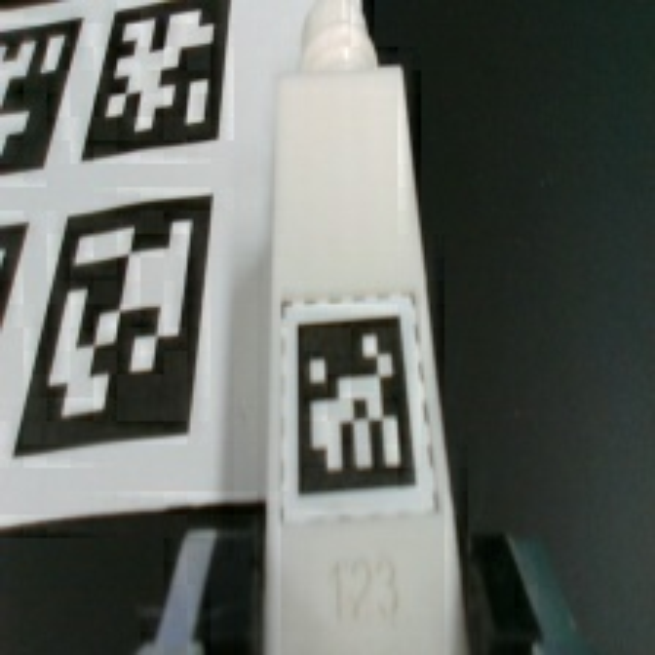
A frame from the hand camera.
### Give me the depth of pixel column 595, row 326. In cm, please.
About 11.8 cm.

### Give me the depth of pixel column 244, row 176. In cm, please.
About 14.7 cm.

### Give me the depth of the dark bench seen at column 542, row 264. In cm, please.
About 12.6 cm.

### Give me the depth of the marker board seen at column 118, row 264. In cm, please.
About 14.0 cm.

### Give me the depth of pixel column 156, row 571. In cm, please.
About 10.8 cm.

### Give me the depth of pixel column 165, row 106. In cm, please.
About 16.3 cm.

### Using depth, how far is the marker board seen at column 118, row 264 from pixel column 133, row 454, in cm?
About 3.9 cm.

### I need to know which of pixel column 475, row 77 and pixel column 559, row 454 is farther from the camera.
Pixel column 475, row 77.

